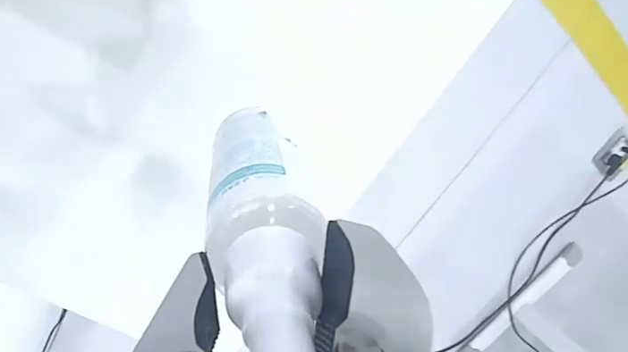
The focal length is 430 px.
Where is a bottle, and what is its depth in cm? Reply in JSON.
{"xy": [265, 238], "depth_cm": 11.3}
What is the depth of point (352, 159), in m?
0.401
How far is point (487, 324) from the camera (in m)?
1.452
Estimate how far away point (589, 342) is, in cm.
159.5
